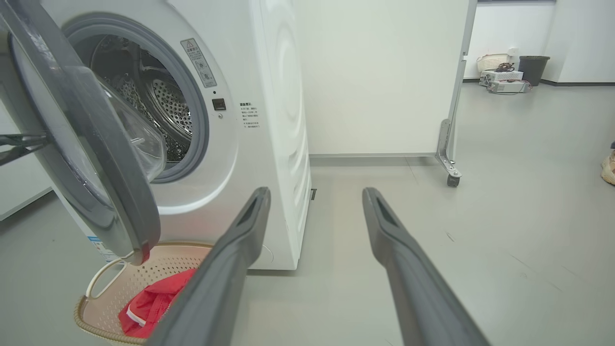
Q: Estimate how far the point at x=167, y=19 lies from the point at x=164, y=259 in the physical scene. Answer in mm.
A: 515 mm
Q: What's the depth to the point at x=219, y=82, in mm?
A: Somewhere near 403 mm.
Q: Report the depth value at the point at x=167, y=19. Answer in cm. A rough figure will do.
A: Maybe 35 cm.
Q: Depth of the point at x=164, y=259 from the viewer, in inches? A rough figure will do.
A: Approximately 23 in.
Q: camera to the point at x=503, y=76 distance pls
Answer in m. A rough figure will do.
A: Its depth is about 2.64 m.
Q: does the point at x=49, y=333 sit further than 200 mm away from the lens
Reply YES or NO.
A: YES.
